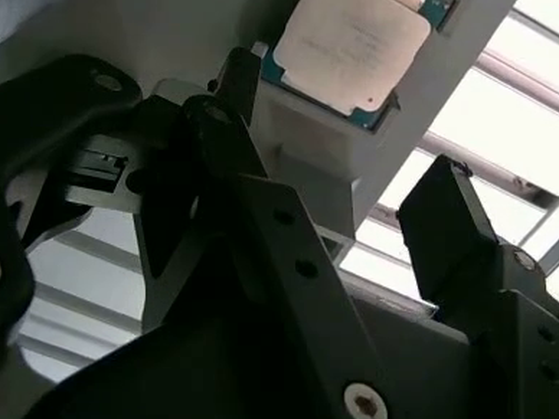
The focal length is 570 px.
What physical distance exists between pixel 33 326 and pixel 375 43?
0.751ft

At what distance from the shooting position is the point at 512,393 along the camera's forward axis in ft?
0.249

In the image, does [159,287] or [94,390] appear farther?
[159,287]

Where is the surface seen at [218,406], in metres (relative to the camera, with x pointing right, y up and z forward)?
(-0.007, -0.022, 0.068)

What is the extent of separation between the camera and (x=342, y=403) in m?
0.063

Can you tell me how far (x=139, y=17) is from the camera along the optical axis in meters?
0.200

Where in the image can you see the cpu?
[350,38]

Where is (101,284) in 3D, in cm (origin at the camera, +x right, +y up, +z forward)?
(-8.6, -3.6, 28.4)

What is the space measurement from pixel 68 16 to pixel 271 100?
0.259 ft

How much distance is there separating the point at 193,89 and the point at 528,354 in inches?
3.34

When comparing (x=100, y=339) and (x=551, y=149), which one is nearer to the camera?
(x=551, y=149)

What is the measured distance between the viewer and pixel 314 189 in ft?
0.710

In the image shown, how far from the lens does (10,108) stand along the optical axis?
0.287ft

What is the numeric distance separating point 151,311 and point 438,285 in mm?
62

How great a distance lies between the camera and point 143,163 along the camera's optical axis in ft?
0.347

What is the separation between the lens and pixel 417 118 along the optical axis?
0.708ft

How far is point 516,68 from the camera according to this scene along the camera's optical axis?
0.209 meters

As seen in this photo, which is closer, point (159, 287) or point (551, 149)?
point (159, 287)
